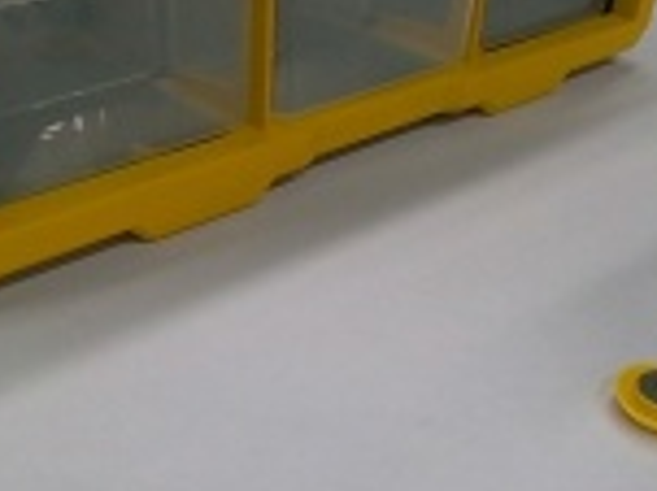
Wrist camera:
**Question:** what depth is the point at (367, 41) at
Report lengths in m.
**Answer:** It's 0.394 metres away.

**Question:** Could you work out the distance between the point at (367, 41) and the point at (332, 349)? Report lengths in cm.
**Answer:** Somewhere around 15.6 centimetres.

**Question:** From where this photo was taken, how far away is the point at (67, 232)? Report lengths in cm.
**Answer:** Roughly 30.6 centimetres.

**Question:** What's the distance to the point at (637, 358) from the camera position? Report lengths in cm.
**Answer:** 29.5 centimetres.

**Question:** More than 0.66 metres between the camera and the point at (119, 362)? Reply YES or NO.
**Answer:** NO.

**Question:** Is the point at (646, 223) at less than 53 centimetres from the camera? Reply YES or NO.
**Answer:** YES.

